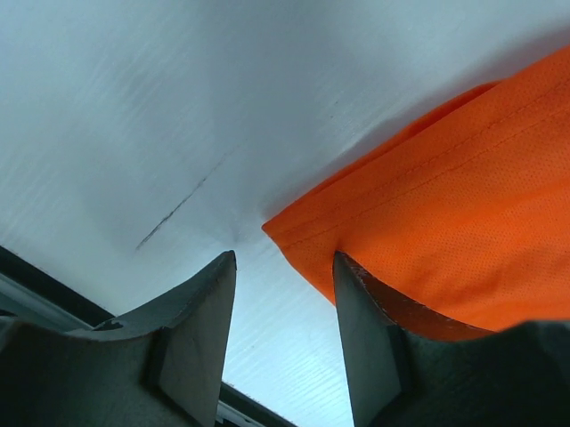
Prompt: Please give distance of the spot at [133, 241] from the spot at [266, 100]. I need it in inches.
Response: ~3.4 in.

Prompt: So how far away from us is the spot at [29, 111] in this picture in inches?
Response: ~5.0 in.

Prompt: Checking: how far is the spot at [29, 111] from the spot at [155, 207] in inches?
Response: ~2.2 in.

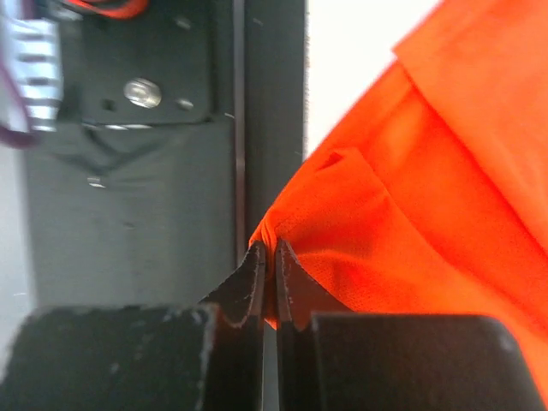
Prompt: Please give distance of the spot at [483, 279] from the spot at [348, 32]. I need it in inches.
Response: ~5.6 in.

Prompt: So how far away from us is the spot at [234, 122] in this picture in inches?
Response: ~7.0 in.

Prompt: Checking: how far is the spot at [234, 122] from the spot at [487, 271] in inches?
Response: ~5.9 in.

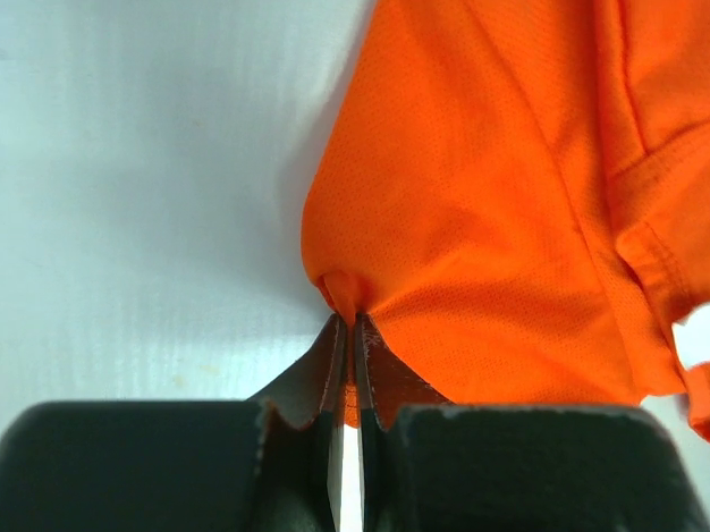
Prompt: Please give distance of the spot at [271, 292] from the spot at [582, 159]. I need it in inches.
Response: ~4.2 in.

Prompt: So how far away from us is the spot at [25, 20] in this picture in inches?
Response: ~4.0 in.

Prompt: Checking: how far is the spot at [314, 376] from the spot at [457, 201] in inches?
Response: ~2.9 in.

